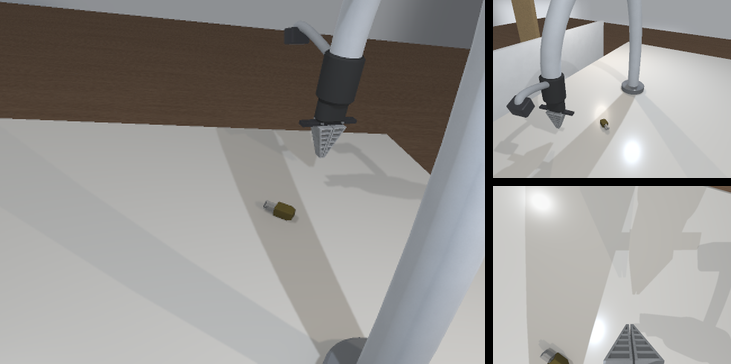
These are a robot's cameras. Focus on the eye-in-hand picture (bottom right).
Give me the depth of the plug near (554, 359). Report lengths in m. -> 0.205
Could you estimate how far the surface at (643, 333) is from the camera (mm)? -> 201
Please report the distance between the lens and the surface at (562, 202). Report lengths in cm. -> 15.4
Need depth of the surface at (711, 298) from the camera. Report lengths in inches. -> 7.0
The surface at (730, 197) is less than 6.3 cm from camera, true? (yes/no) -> No
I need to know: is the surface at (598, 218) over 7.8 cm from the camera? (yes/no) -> Yes
